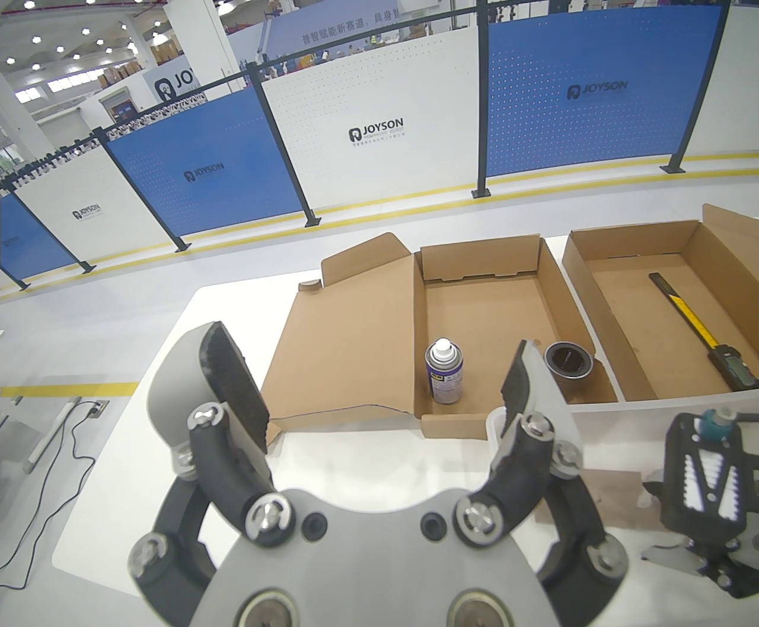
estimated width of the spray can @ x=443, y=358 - 0.04 meters.
